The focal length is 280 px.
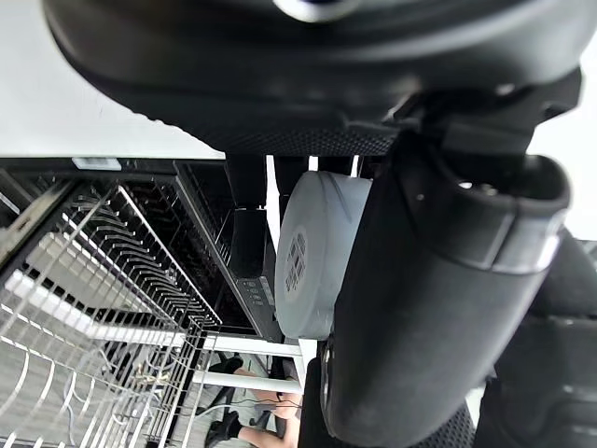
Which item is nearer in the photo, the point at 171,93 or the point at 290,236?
the point at 171,93

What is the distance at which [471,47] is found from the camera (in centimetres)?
3.9

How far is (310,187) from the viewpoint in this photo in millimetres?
99

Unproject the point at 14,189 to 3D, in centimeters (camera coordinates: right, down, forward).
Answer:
(-42.3, -6.9, 38.8)

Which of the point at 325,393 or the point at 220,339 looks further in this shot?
the point at 220,339

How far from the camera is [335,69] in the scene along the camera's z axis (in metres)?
0.04

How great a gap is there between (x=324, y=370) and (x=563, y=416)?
0.215 ft

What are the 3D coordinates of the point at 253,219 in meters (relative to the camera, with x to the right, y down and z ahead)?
(-0.031, -0.010, 0.148)

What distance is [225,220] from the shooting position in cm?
40.9

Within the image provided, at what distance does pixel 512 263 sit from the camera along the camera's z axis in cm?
4.4

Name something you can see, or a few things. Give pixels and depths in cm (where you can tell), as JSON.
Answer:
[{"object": "wire rack", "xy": [93, 279]}, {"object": "cup", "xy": [312, 252], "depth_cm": 8.9}]

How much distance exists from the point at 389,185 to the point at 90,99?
340 millimetres

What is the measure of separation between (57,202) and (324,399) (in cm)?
43.2

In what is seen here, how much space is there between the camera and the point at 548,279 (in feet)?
0.21

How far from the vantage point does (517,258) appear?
0.04m

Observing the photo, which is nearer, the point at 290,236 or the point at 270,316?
the point at 290,236

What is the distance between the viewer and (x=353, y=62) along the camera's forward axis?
4.3 cm
